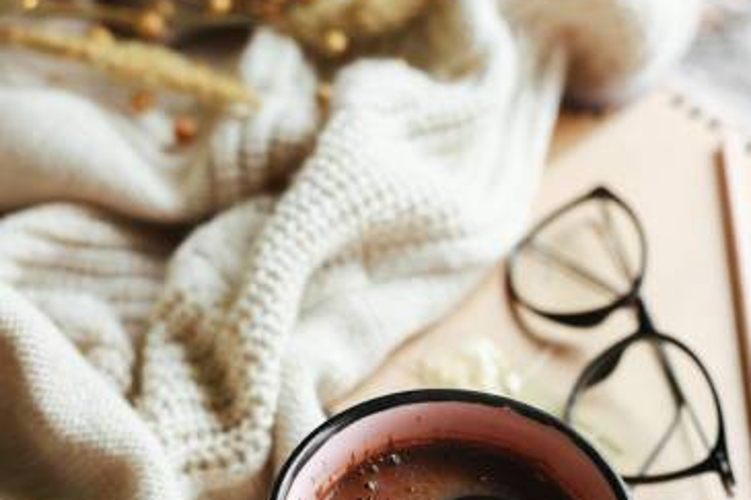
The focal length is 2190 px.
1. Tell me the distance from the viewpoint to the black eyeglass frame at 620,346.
67.5 cm.
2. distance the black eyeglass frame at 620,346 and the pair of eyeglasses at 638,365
Around 1.1 cm.
